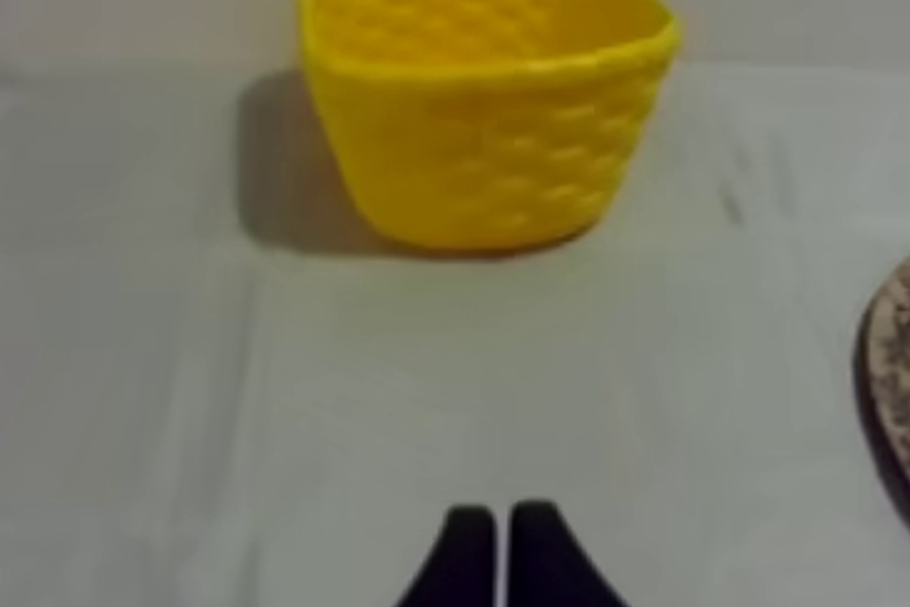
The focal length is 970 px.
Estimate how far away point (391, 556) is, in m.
0.364
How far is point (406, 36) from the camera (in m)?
0.624
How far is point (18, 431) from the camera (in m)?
0.409
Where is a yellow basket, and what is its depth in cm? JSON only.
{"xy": [491, 38], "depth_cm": 63.5}
